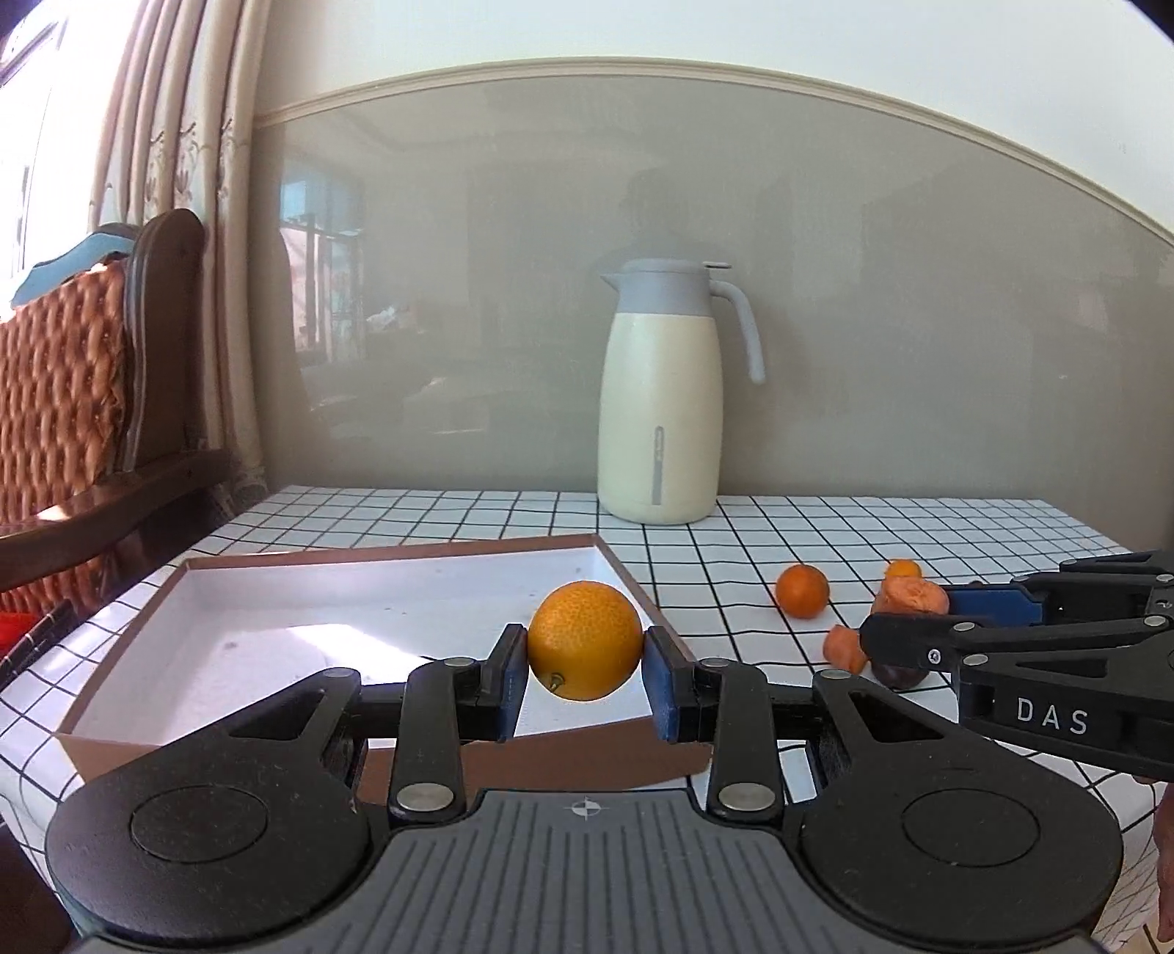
Operator: Estimate the orange fruit @ (x=585, y=643)'s real width, not how big it looks in the image.
Robot: 3.0 cm
Operator: Quick one: depth of the orange fruit @ (x=585, y=643)?
Robot: Looks like 13.6 cm.
Operator: what depth is the cream thermos jug at
Robot: It's about 51.2 cm away.
Operator: Looking at this photo, what's the depth of the box?
Robot: Depth: 32.7 cm.
